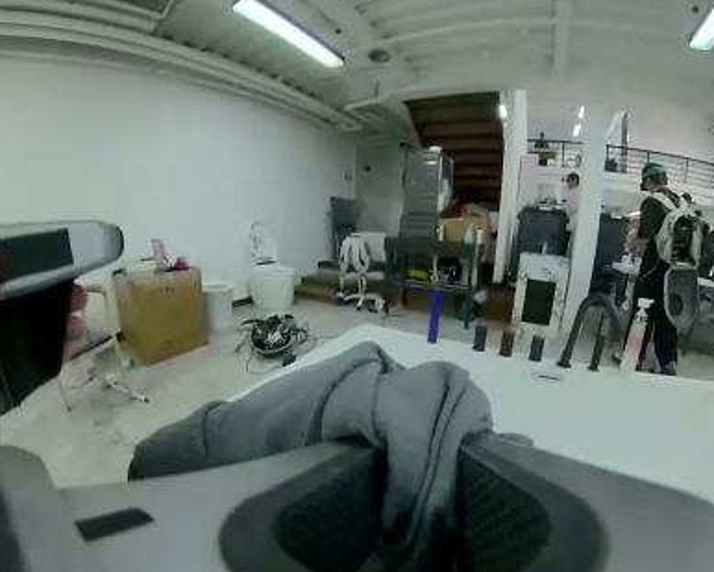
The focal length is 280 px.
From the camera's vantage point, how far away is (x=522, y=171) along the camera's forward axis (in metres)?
3.590

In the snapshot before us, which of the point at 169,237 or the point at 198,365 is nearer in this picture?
the point at 198,365

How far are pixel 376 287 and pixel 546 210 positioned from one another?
228.4 cm

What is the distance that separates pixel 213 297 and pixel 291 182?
6.715 ft

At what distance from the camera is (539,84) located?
2.220 meters

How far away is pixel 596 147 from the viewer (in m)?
2.035

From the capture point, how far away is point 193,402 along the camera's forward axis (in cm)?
162.7

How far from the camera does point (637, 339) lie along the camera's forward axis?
59.7 cm

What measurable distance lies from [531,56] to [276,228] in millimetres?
3711

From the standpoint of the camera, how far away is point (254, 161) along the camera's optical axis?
338.9 centimetres

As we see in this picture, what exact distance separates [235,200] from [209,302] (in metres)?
1.326

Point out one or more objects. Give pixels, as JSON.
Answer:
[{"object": "cloth", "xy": [357, 417]}]

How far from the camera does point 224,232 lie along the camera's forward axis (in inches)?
127.39

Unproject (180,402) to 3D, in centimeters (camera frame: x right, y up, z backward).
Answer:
(-114.2, -70.8, -161.6)

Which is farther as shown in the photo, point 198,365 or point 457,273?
point 457,273

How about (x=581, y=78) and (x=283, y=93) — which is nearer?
(x=581, y=78)

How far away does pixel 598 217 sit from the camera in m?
2.130

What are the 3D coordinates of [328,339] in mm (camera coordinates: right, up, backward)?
(-270, -490, -2575)
